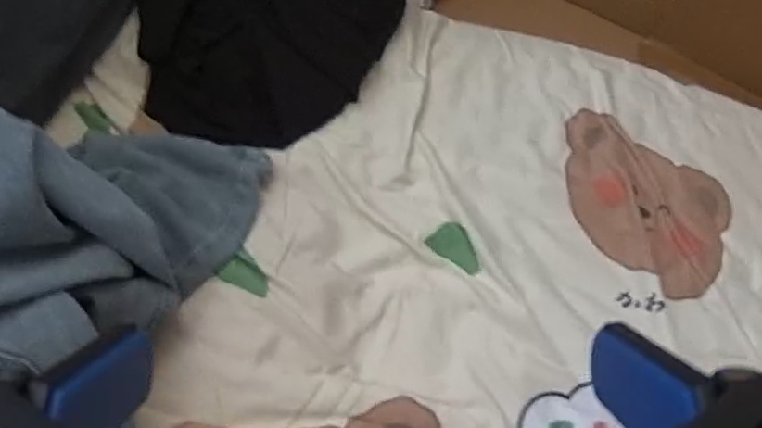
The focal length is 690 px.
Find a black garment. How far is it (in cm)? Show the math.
Position in the image: (260, 35)
Edge pixels: (141, 28), (400, 19)
Size in pixels = sqrt((400 - 141)**2 + (28 - 19)**2) = 259 px
Real size ~ 25.7 cm
Depth = focal length * real size / size in pixels = 690 * 25.7 / 259 = 68.5 cm
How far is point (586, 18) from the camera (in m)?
0.873
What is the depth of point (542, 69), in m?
0.777
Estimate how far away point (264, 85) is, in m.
0.656
